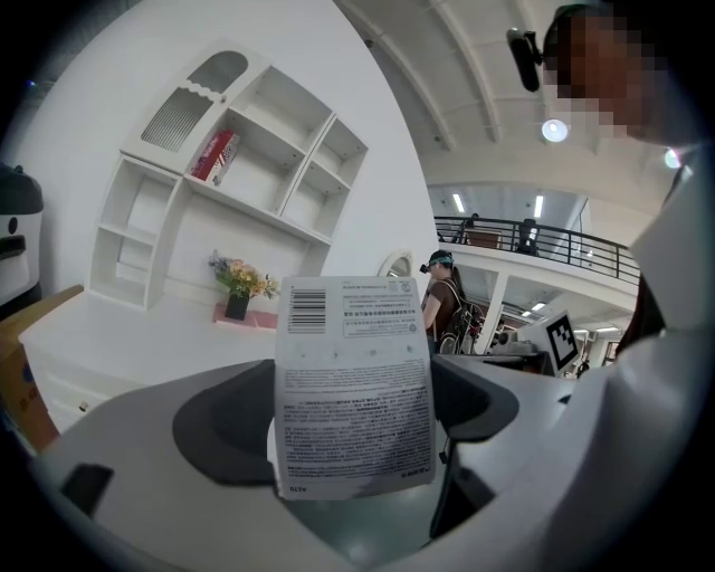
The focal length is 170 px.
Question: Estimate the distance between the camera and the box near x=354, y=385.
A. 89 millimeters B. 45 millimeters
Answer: A.

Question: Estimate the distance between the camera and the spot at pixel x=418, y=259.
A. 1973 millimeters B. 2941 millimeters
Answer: A.

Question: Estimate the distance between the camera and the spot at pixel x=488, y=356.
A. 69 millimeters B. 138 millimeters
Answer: B.

